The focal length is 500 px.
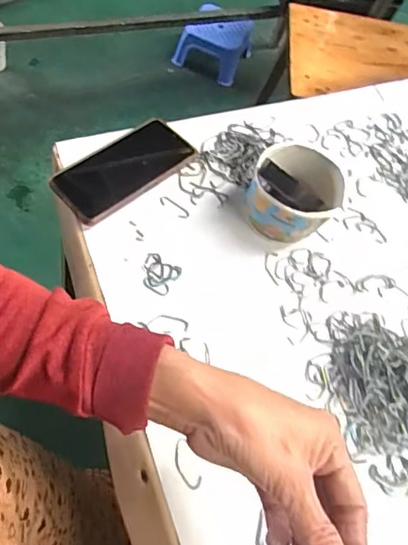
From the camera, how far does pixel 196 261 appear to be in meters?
0.539

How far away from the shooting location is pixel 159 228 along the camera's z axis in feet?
1.785

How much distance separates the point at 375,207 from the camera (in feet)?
2.044

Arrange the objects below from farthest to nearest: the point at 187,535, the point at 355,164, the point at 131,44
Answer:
the point at 131,44
the point at 355,164
the point at 187,535

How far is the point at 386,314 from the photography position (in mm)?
563

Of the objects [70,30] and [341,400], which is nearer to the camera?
[341,400]

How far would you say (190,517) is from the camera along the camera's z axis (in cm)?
44.7

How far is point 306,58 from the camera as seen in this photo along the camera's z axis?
38.29 inches

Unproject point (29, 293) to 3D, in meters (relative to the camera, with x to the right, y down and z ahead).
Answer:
(-0.123, 0.015, 0.346)

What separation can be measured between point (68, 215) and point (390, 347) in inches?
13.20

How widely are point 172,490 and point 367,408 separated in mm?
190

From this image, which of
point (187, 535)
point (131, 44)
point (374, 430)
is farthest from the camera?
point (131, 44)

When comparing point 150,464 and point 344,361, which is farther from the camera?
point 344,361

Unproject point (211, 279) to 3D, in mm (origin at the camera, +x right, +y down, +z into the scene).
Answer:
(6, 4, 536)

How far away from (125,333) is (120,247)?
19.7 cm

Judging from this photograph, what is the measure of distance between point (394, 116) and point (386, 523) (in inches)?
18.74

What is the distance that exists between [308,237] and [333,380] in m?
0.151

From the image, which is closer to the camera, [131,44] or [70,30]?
[70,30]

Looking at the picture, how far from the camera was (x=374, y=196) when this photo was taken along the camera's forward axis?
2.073 feet

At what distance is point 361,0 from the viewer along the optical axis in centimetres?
140.7

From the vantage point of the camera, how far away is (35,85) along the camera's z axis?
1.662 meters

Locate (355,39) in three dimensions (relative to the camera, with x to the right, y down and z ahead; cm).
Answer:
(31.8, -49.3, 103.5)

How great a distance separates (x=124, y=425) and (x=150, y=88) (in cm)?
140.1
